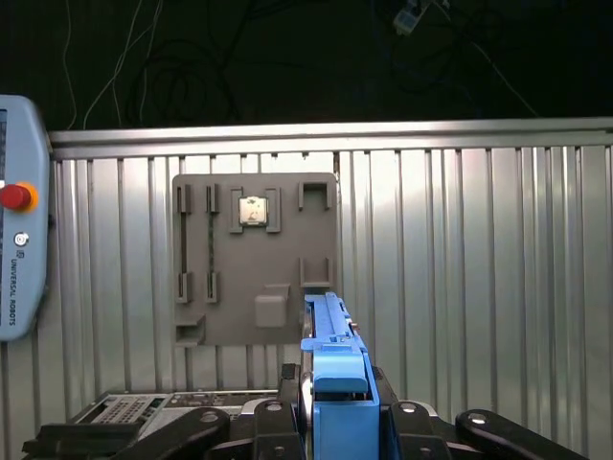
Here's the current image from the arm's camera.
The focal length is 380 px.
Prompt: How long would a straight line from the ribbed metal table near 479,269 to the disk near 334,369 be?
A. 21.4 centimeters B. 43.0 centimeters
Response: B. 43.0 centimeters

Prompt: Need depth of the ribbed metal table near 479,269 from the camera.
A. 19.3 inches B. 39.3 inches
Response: A. 19.3 inches

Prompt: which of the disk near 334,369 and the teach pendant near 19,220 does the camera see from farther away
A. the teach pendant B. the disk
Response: A. the teach pendant

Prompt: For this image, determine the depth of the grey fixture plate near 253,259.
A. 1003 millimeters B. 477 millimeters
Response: B. 477 millimeters

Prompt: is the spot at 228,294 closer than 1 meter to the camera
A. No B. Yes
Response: B. Yes

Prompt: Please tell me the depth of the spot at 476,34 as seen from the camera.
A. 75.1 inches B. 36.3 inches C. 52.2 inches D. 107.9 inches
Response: C. 52.2 inches

